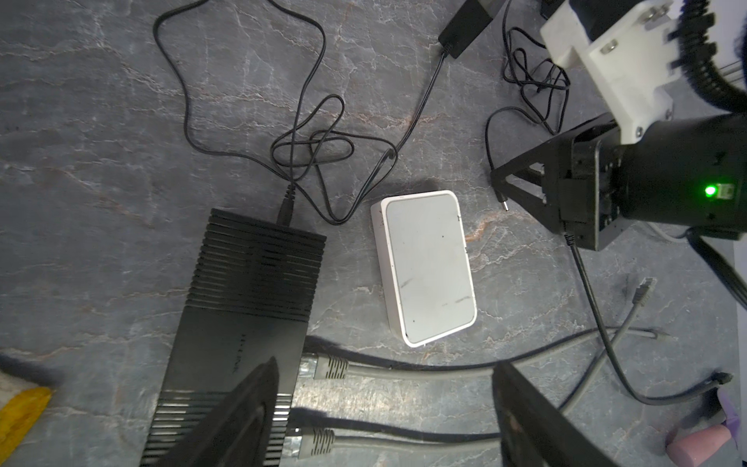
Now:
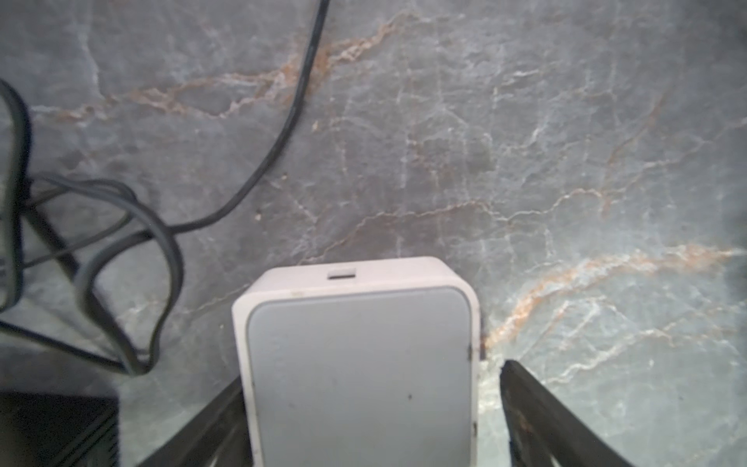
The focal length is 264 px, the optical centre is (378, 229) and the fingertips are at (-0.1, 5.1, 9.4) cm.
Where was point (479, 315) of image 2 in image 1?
[459, 205]
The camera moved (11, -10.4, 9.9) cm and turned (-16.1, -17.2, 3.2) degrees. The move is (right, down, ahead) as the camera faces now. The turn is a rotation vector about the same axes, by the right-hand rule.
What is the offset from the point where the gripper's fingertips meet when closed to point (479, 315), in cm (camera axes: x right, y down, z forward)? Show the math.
In image 1: (459, 205)
Lens distortion: small
Corrected for the turn = (459, 205) rotated by (16.1, 17.2, -3.2) degrees = (565, 106)
Parallax in y = 106 - 315 = -209 px
Pixels from centre = 106 - 229 = -123 px
Depth = (focal length * move down - pixels from centre * move ahead) / parallax = (264 * (-10.4) - (-123) * 9.9) / (-209) = (-2745.6 - (-1217.7)) / (-209) = -1527.9 / (-209) = 7.3 cm
Right of the camera: about 2.8 cm
Down from the camera: about 2.2 cm
Offset = (right, down, depth) - fingertips = (2.8, 2.2, 7.3) - (-0.1, 5.1, 9.4) = (2.9, -2.9, -2.1) cm
Between the fingers? no
